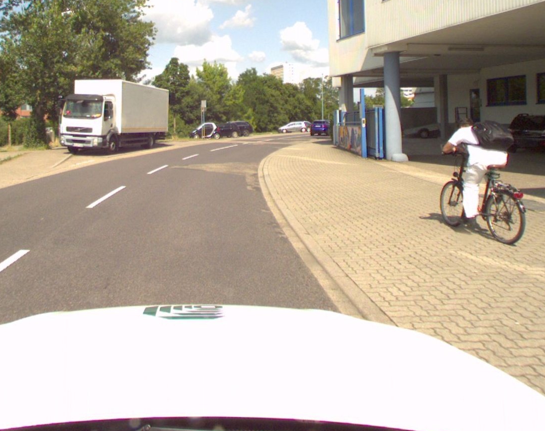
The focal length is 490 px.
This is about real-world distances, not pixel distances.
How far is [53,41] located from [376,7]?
51.5ft

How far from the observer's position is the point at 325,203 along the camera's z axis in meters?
9.87

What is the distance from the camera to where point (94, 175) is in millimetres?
13691

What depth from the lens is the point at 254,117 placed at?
7688 centimetres

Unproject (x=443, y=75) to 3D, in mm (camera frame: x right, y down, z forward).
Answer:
(9540, -8012, 29315)

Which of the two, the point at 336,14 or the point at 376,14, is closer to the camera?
the point at 376,14

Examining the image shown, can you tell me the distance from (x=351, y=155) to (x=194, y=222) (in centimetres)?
1532

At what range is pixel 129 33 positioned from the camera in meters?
26.4

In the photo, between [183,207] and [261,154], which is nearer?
[183,207]

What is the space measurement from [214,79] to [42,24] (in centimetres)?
4562

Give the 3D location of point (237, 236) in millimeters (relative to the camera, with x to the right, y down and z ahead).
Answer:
(-532, 274, 6919)

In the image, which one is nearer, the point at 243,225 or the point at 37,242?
the point at 37,242

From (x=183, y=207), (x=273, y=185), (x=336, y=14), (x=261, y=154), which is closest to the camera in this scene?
(x=183, y=207)

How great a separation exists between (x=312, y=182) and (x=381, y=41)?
805cm

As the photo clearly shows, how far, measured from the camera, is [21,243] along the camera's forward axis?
5.91m

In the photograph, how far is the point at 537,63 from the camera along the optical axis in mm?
26344

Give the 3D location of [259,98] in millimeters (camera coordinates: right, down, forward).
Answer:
(-2384, -18602, 78458)

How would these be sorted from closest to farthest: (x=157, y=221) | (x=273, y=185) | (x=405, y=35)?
(x=157, y=221) → (x=273, y=185) → (x=405, y=35)

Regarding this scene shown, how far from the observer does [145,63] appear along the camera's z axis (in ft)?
91.0

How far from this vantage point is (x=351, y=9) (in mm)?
25128

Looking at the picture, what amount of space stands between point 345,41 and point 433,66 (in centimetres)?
481

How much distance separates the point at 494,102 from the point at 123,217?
92.4 feet

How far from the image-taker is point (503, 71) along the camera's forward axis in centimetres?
2815
